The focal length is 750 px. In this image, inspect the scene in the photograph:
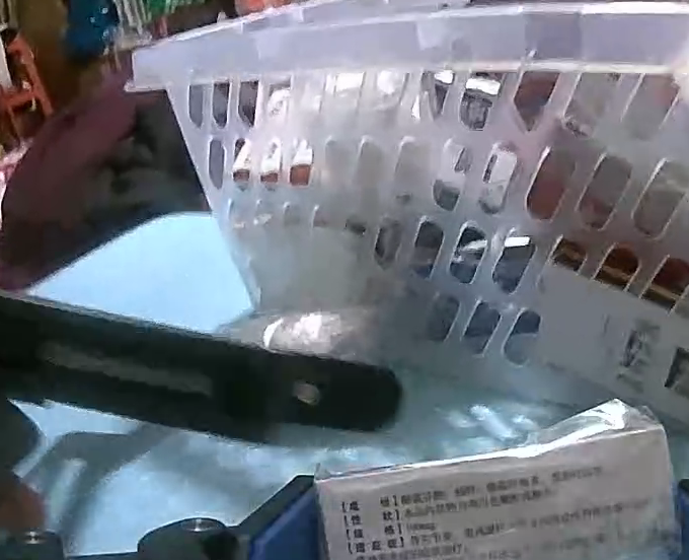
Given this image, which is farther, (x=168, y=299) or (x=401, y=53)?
(x=168, y=299)

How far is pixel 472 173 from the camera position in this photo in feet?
0.713

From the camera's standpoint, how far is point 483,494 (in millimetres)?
118

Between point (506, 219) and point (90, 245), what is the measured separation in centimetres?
101.3

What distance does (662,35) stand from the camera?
0.147m

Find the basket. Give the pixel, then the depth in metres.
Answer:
[539,203], 0.208 metres

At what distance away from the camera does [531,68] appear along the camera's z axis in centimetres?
17.3

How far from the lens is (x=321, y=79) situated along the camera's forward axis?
0.233 metres

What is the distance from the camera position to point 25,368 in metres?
0.153

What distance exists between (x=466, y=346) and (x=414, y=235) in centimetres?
4.3

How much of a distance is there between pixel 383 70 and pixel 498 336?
9.7 centimetres

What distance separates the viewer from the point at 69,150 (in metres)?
1.250

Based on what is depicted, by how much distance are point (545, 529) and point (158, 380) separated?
87 millimetres

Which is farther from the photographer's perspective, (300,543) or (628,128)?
(628,128)

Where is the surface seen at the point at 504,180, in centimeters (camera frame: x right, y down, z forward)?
(4.5, -2.9, 21.1)

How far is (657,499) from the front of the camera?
11.4 centimetres

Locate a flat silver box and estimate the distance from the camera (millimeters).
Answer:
(499,517), 117 millimeters

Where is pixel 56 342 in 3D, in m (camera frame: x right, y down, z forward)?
(-0.062, 0.013, 0.153)

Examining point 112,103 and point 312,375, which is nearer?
point 312,375
